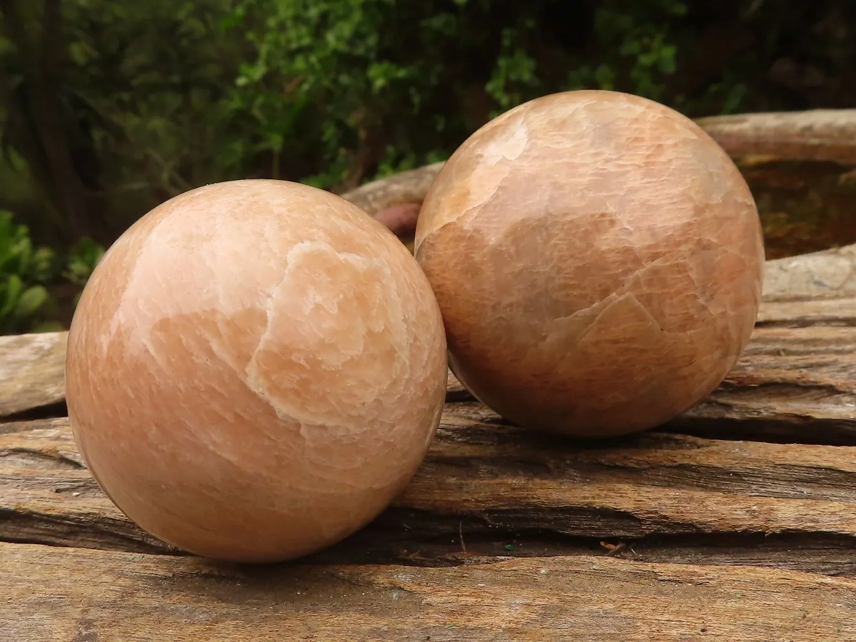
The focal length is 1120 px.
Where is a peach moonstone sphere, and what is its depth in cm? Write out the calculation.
Pixel: (256, 370)
Endpoints: (128, 513), (382, 226)
Size in the image = √((382 − 128)² + (513 − 226)²) = 383 px
True size ≈ 6.5 cm
Depth = focal length × true size / size in the image = 1120 × 6.5 / 383 = 19.0 cm
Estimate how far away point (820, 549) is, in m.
0.21
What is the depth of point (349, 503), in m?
0.20
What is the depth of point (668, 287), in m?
0.21
